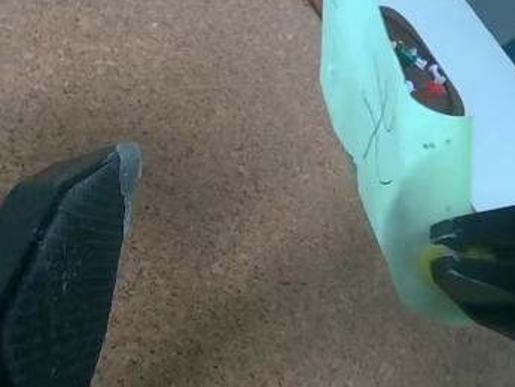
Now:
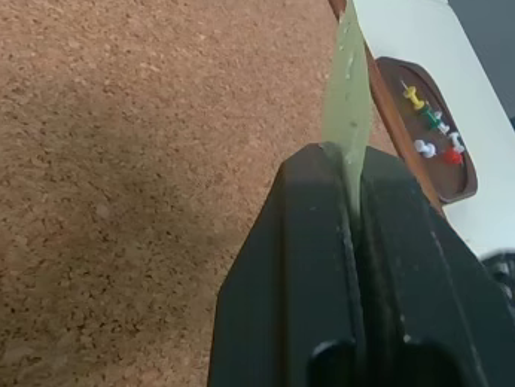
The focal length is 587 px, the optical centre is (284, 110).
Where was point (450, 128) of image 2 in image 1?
[428, 62]
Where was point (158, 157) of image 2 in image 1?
[126, 142]
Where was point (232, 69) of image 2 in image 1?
[189, 48]
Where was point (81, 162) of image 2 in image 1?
[52, 160]
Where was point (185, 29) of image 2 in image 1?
[136, 20]
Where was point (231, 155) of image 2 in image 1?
[199, 128]
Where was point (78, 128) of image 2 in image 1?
[44, 130]
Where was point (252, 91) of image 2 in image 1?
[212, 65]
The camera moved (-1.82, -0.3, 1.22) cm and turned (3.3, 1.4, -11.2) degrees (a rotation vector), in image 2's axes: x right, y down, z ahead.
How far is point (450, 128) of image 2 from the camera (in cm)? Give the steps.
Match in image 1: (428, 62)
Lens distortion: small
Corrected for the turn = (428, 62) rotated by (-3.3, -1.4, 11.2) degrees = (416, 123)
Parallax in x = 416 − 450 = -34 px
Pixels from centre = 416 − 284 = 132 px
Depth = (focal length × move right − pixels from centre × move ahead) ÷ parallax = (587 × (-1.82) − 132 × 1.22) ÷ (-34) = (-1068.34 − 161.04) ÷ (-34) = -1229.38 ÷ (-34) = 36.2 cm
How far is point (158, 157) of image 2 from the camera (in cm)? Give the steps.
Match in image 1: (126, 142)
Lens distortion: small
Corrected for the turn = (126, 142) rotated by (-3.3, -1.4, 11.2) degrees = (103, 143)
Parallax in x = 103 − 158 = -55 px
Pixels from centre = 103 − 284 = -181 px
Depth = (focal length × move right − pixels from centre × move ahead) ÷ parallax = (587 × (-1.82) − (-181) × 1.22) ÷ (-55) = (-1068.34 − (-220.82)) ÷ (-55) = -847.52 ÷ (-55) = 15.4 cm
